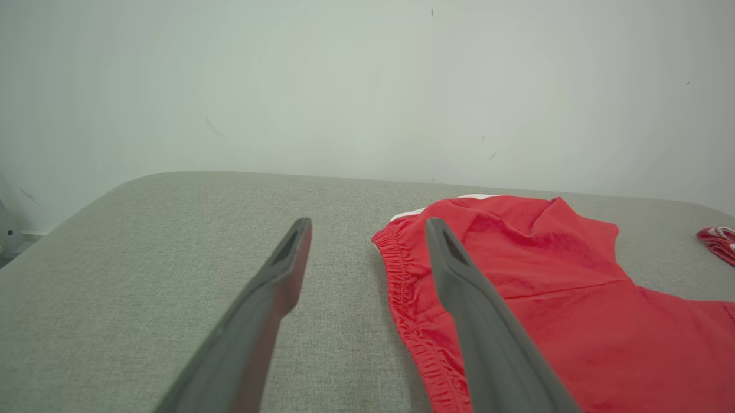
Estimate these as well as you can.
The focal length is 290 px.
The 3D distance between the garment near (537,287) and pixel (566,160) comes to 50.9 cm.
The garment near (537,287) appears at a camera distance of 23.2 cm.
Relative to the camera, pixel (566,160) sits at a depth of 61.7 cm.
From the viewpoint of this photo, pixel (651,19) is 48.2 cm away.
